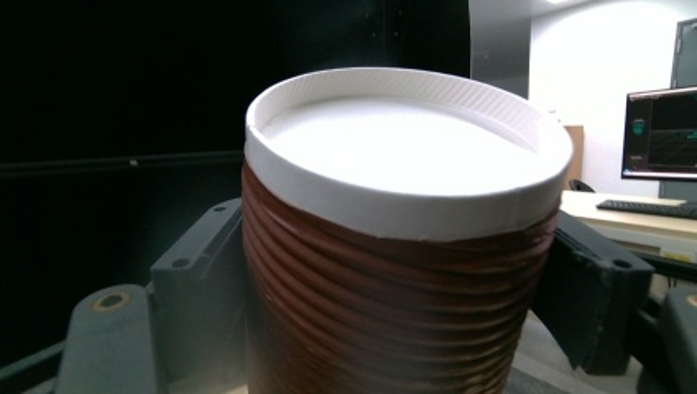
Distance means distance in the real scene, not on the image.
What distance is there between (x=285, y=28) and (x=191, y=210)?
772mm

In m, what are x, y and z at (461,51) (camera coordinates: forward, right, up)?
(1.307, 0.416, 0.532)

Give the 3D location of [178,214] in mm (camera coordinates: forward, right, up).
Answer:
(1247, -594, -63)

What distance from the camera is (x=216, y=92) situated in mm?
1273

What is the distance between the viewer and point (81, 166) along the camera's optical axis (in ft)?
3.543

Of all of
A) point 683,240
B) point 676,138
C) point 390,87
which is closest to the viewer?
point 390,87

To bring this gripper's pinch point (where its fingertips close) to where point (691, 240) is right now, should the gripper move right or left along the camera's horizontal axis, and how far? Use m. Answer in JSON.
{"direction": "right", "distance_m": 1.000}

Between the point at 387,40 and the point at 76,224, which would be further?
the point at 387,40

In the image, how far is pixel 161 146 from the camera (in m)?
1.201

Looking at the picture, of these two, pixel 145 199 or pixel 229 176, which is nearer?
pixel 145 199

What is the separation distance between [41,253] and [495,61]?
4.890m

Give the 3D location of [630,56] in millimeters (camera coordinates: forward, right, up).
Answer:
(3503, 2792, 1383)

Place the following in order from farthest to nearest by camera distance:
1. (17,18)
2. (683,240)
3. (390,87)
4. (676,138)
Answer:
(676,138), (683,240), (17,18), (390,87)

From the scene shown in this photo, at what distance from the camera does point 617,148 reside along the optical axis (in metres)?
3.582

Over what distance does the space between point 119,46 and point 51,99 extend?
245 millimetres

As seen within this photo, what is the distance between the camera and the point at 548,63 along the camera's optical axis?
13.639 feet

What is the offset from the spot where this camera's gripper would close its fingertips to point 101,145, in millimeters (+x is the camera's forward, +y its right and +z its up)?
(994, -779, 166)

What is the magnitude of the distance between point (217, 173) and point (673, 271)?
1.369 m

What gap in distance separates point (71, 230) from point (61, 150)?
0.245m

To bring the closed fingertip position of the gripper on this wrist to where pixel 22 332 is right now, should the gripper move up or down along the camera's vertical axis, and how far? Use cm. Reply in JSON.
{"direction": "down", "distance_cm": 39.7}

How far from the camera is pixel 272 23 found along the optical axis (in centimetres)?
133.9

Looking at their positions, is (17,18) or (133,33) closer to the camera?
(17,18)

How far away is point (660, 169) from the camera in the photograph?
1.408m

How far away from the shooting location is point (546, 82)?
165.56 inches

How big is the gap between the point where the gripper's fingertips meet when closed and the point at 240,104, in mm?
1333

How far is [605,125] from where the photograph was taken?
369.1 centimetres

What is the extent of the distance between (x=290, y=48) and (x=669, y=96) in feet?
4.826
